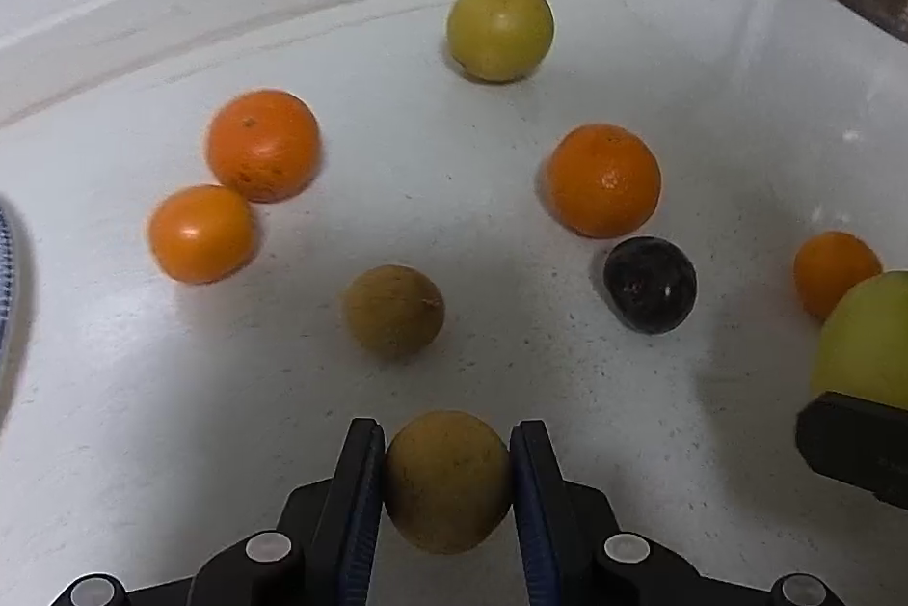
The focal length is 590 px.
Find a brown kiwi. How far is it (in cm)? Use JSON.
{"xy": [391, 304], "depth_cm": 15.6}
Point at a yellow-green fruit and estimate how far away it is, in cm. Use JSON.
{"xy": [444, 469], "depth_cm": 10.6}
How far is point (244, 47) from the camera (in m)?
0.283
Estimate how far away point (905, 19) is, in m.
0.376
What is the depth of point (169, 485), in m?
0.141
